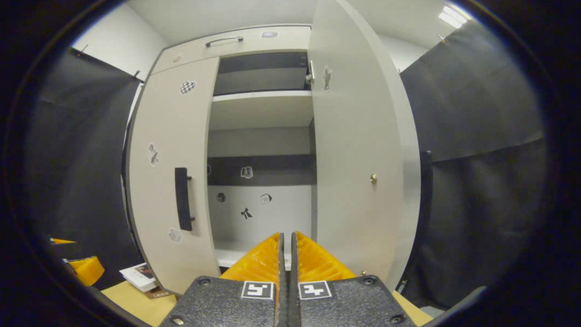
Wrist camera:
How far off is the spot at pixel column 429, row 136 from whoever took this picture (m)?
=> approx. 0.70 m
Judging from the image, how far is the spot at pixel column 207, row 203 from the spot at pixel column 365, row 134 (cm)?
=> approx. 31 cm
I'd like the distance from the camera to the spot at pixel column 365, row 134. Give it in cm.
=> approx. 13 cm
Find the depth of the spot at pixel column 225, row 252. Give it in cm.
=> approx. 41 cm
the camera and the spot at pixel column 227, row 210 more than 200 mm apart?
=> yes
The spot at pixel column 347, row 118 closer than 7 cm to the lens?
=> no
